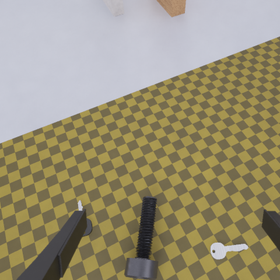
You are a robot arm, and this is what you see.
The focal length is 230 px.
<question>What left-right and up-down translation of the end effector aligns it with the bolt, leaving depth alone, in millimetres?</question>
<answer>Left: 26 millimeters; down: 124 millimeters</answer>
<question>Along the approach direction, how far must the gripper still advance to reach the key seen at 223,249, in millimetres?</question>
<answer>Roughly 144 millimeters</answer>
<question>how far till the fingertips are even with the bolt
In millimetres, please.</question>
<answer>Roughly 111 millimeters</answer>
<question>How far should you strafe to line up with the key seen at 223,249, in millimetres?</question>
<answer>Right: 75 millimeters</answer>
